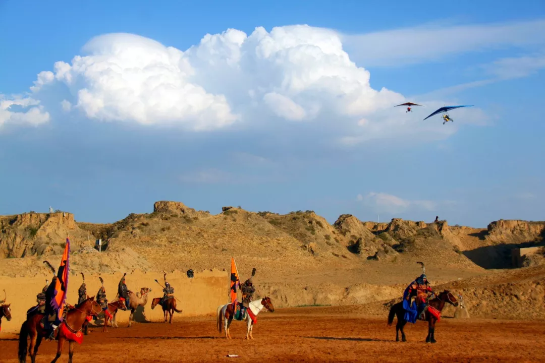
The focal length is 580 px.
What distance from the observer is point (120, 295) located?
25047 millimetres

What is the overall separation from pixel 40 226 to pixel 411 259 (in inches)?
1697

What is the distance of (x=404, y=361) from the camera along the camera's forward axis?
1526 centimetres

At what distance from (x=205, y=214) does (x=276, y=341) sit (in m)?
49.6

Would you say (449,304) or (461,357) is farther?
(449,304)

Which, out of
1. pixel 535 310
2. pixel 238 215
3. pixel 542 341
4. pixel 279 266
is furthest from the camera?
pixel 238 215

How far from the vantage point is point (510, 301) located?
99.5 ft

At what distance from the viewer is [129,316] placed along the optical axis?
85.3 ft

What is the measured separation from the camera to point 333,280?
2119 inches

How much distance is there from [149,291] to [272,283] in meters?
19.3

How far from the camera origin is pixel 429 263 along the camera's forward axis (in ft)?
223

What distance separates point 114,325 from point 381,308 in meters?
15.2

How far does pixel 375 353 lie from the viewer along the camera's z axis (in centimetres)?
1673

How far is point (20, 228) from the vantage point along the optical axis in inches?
2456

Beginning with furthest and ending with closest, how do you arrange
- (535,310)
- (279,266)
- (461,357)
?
(279,266) > (535,310) > (461,357)

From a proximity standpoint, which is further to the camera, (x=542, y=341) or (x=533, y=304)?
(x=533, y=304)

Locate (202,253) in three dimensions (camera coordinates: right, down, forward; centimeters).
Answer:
(-693, 712, 5659)

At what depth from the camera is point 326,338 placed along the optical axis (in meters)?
20.5

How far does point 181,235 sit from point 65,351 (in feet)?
138

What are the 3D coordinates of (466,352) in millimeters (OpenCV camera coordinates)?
(5667, 5017, 16844)

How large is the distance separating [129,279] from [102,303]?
4770mm

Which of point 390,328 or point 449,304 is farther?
point 449,304

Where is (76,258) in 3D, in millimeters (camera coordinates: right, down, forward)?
(-10401, 4110, 30516)
